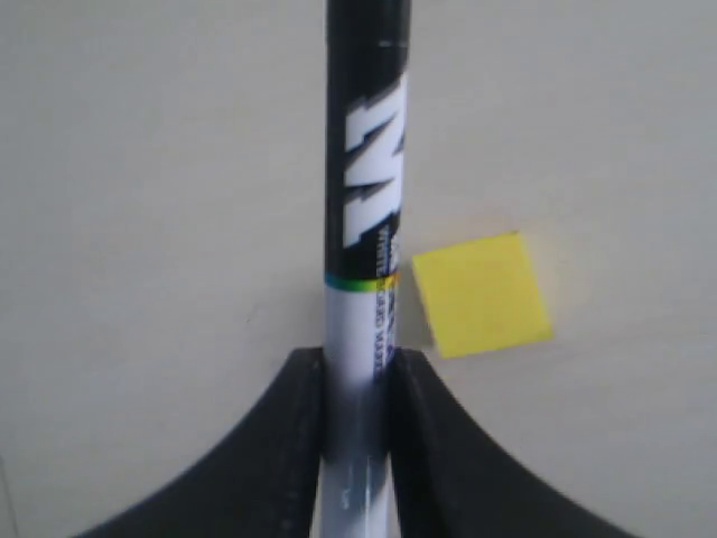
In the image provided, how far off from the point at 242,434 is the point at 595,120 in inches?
12.60

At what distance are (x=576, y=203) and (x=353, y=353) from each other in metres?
0.280

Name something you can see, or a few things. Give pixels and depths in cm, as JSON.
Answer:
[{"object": "marker", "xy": [364, 224], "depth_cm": 9.0}, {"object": "yellow cube", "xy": [481, 294], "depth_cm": 29.5}]

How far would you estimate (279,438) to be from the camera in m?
0.080

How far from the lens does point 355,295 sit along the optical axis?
3.74 inches

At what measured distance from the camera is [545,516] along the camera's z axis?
0.063 m

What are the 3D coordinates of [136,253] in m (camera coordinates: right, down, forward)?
(-0.171, 0.008, 0.430)

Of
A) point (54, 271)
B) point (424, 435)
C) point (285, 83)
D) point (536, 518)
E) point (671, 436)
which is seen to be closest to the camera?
point (536, 518)

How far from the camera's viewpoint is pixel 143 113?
430 millimetres

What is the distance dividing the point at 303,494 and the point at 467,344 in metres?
0.225

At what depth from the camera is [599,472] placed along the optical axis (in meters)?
0.333

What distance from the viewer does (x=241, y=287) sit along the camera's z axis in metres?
0.404

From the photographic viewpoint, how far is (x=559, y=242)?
1.121 ft

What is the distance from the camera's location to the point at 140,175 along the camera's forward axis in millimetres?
430

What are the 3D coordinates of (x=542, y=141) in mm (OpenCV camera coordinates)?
(116, -64, 346)

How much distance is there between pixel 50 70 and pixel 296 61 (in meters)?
0.216

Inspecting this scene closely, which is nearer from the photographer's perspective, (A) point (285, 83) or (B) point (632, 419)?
(B) point (632, 419)

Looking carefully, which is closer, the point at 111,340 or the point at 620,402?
the point at 620,402
